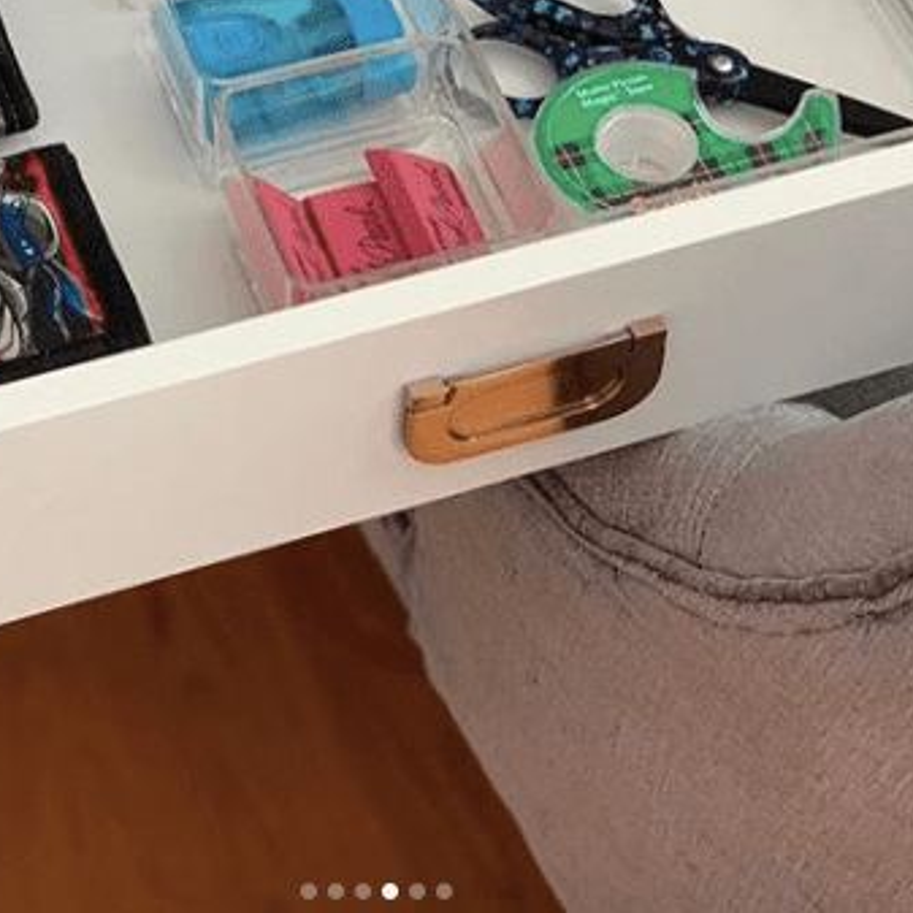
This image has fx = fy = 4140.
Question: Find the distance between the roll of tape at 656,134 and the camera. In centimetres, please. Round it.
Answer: 115 centimetres

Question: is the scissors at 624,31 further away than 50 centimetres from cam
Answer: yes

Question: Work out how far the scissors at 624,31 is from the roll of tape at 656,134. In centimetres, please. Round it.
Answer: 4 centimetres

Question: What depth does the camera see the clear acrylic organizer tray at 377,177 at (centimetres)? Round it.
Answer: 113 centimetres

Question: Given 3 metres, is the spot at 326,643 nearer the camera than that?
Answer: yes

